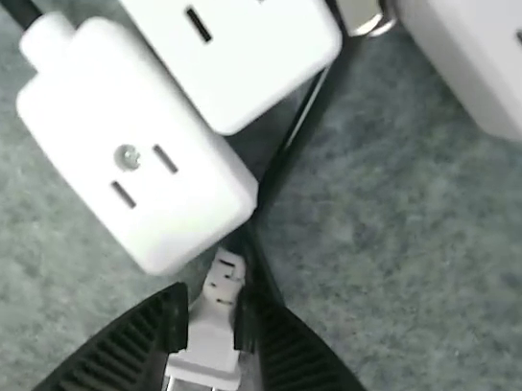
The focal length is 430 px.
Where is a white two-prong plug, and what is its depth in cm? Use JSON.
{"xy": [209, 359], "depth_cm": 12.1}
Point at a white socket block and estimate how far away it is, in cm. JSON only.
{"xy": [237, 55], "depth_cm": 8.2}
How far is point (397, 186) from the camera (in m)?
0.12
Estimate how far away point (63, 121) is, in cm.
8.9
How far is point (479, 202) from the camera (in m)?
0.12
